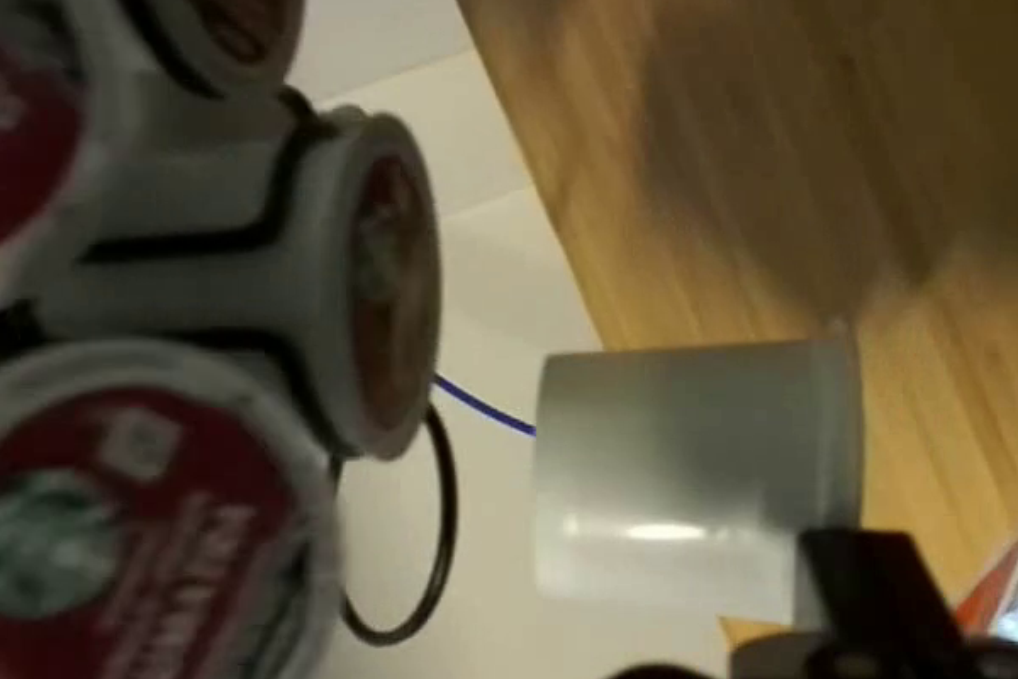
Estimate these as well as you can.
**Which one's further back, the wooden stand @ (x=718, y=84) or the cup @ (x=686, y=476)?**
the wooden stand

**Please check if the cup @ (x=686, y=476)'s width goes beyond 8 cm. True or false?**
false

